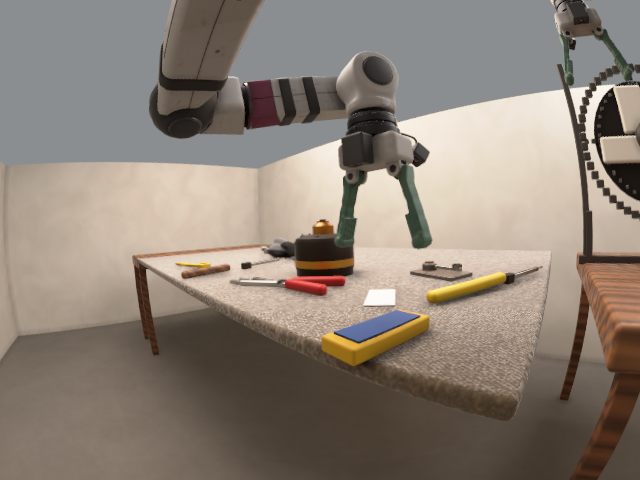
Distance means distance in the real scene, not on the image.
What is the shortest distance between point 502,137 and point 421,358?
71.05 inches

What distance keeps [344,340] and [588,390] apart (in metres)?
1.633

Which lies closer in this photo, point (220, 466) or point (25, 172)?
point (220, 466)

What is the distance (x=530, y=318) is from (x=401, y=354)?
23.5 cm

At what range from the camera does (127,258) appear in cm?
252.3

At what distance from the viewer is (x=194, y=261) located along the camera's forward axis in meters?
1.455

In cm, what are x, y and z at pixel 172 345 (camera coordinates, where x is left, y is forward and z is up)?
(119.9, 200.1, -85.8)

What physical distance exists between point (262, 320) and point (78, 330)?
2929mm

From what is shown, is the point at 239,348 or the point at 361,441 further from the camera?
the point at 239,348

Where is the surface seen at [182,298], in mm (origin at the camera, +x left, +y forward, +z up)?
(1565, 2948, -666)

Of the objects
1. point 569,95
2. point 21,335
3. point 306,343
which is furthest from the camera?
point 21,335

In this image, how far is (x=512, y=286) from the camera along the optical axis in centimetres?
54.8

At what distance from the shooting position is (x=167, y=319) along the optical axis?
266.5cm

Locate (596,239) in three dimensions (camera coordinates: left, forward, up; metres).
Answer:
(-1.612, 1.109, 0.003)

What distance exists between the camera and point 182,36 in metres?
0.172

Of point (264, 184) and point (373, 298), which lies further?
point (264, 184)

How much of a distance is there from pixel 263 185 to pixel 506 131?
9.257ft

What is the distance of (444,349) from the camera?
0.304 meters

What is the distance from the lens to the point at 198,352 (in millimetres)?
1908

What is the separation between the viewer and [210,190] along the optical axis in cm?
319.0

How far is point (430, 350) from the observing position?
0.308 m

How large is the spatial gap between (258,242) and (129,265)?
1662 mm

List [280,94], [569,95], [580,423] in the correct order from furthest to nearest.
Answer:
[580,423], [569,95], [280,94]
